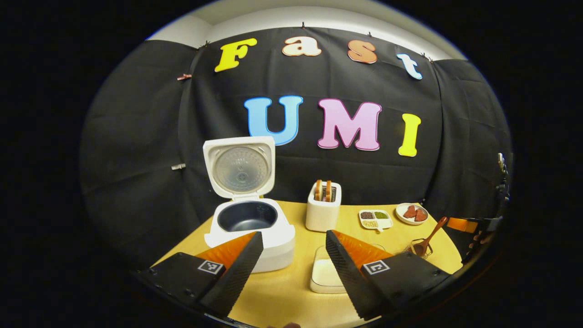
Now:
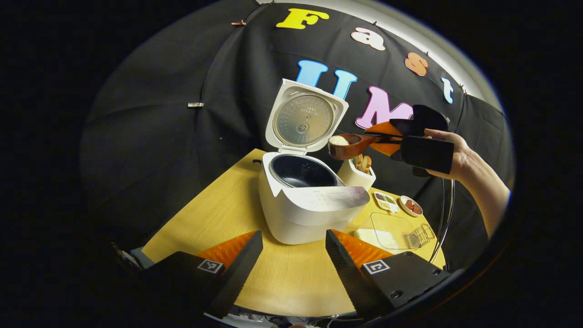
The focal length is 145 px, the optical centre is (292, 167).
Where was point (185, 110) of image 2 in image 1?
[171, 173]
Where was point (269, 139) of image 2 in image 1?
[220, 193]
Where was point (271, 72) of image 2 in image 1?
[226, 121]
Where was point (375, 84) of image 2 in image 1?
[325, 96]
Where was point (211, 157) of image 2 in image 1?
[207, 206]
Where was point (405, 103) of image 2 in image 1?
[366, 102]
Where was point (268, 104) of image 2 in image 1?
hidden
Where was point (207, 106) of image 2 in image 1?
[189, 165]
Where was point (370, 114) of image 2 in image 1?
[330, 130]
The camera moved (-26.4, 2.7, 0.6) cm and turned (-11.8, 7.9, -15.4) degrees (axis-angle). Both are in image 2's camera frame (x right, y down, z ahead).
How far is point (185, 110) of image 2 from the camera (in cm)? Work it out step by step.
In image 1: (171, 173)
Lens distortion: too large to triangulate
Depth ≈ 55.7 cm
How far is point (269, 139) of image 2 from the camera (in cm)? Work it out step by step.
In image 1: (220, 193)
Lens distortion: too large to triangulate
Depth ≈ 43.5 cm
